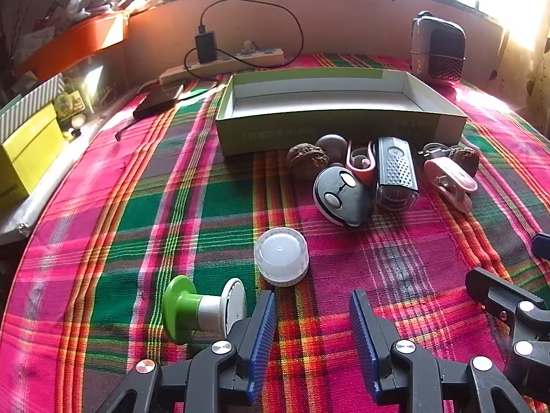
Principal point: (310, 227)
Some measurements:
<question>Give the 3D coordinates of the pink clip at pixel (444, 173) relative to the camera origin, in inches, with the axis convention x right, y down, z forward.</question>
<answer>3.8, -1.6, 6.7</answer>
